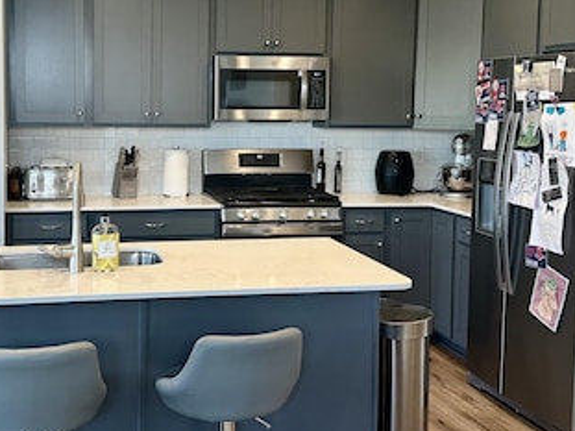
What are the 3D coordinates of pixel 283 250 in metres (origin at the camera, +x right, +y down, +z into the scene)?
(-0.02, 0.14, 3.27)

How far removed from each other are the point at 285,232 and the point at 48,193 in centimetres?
142

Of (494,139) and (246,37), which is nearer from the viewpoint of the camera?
(494,139)

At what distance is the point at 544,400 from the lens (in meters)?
3.78

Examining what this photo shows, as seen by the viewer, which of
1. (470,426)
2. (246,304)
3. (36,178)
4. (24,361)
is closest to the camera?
(24,361)

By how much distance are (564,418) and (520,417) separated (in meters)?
0.39

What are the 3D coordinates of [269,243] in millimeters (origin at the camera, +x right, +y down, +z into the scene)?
(-83, 115, 3441)

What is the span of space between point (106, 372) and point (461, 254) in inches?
102

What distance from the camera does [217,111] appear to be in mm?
4921

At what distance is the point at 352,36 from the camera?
5.12 meters

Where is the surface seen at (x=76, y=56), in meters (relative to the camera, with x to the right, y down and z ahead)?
(-1.25, -0.94, 4.64)

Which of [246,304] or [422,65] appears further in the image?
[422,65]

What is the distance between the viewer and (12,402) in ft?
7.16

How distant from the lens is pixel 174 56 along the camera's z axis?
4.82 metres

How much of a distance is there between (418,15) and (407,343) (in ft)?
8.82

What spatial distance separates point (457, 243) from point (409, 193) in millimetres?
780

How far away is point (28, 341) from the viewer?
2589mm

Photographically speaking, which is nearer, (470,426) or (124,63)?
(470,426)

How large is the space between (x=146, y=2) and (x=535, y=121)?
92.8 inches

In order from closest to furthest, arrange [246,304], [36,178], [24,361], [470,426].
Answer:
[24,361]
[246,304]
[470,426]
[36,178]

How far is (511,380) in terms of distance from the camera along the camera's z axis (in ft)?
13.2

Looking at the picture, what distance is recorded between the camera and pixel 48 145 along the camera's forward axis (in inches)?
195

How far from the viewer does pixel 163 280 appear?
2.69 metres
